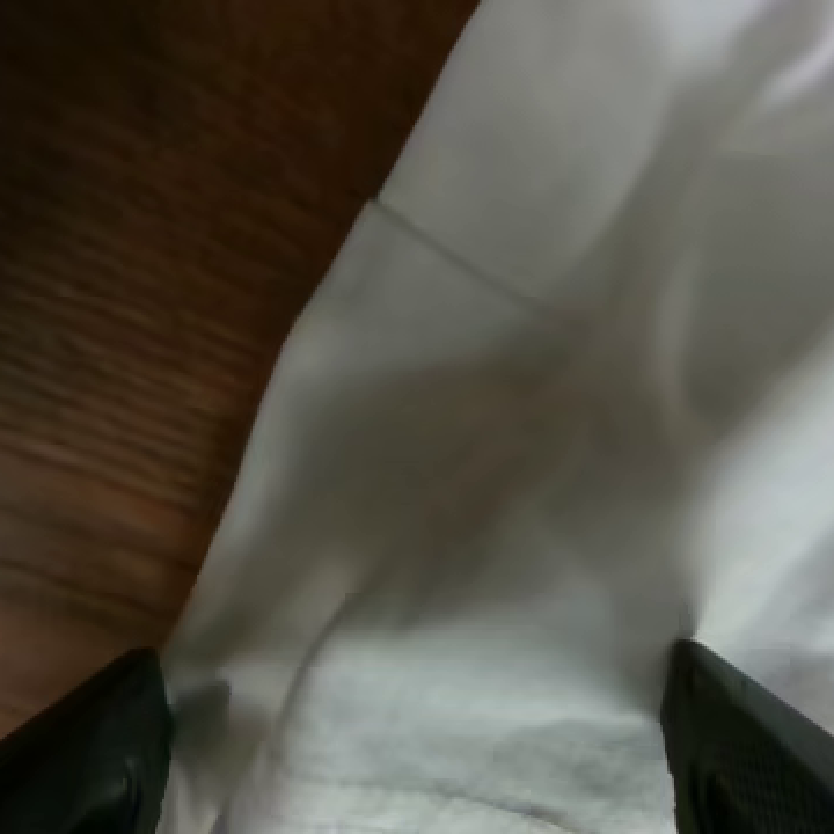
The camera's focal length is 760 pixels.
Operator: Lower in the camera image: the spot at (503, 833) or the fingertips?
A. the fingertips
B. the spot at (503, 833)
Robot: B
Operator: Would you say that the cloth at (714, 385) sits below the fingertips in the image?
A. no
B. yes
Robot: A
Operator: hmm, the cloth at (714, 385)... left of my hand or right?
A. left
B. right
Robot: B
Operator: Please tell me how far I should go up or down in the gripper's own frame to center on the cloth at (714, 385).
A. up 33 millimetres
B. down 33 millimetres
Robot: A
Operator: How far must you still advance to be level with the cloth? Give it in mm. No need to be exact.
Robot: 19 millimetres
